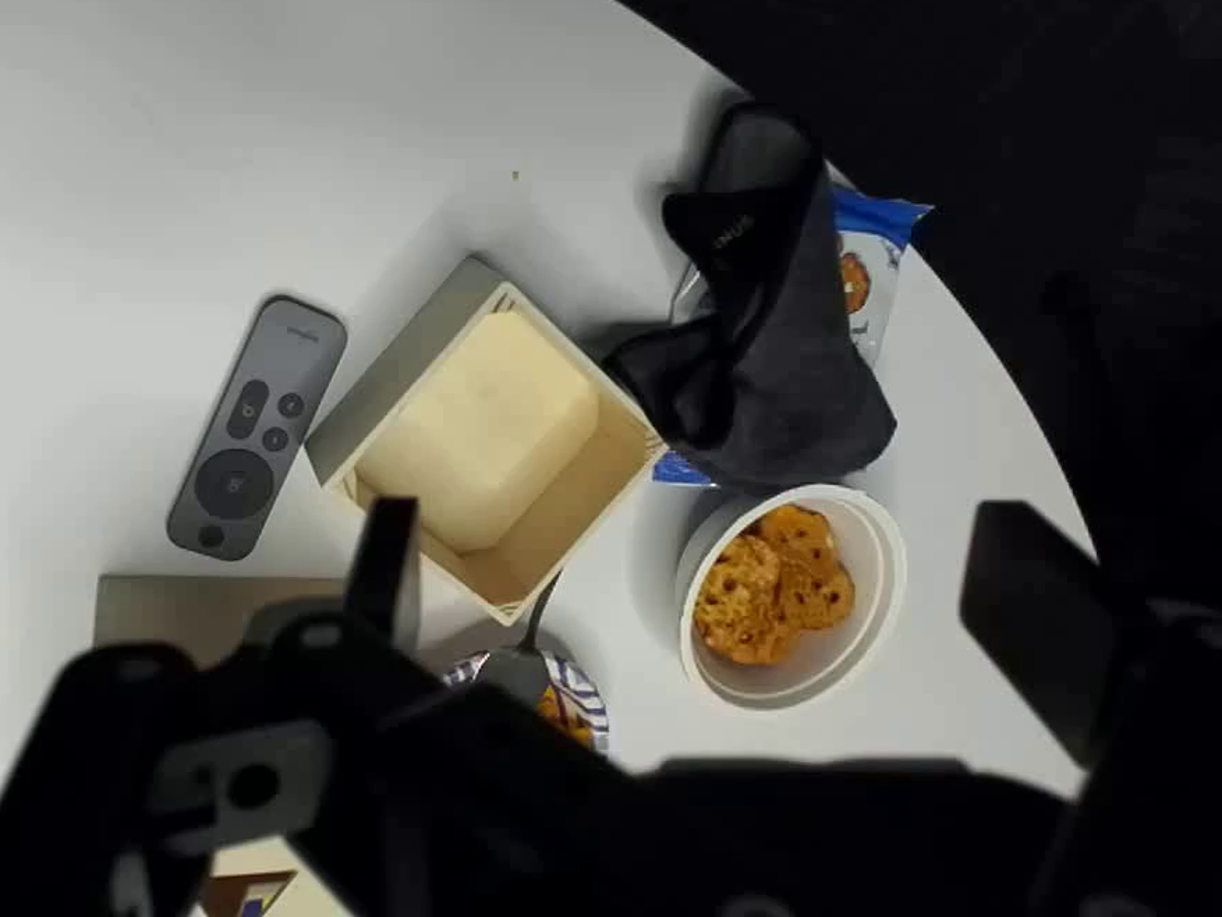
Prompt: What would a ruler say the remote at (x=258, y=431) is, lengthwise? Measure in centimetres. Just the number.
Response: 14.4

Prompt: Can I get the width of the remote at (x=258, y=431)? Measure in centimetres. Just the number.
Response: 4.6

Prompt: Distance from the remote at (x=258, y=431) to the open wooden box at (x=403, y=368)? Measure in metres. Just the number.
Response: 0.083

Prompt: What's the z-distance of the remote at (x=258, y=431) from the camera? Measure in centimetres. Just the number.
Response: 52.3

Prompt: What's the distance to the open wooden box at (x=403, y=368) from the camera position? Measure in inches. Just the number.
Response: 19.9

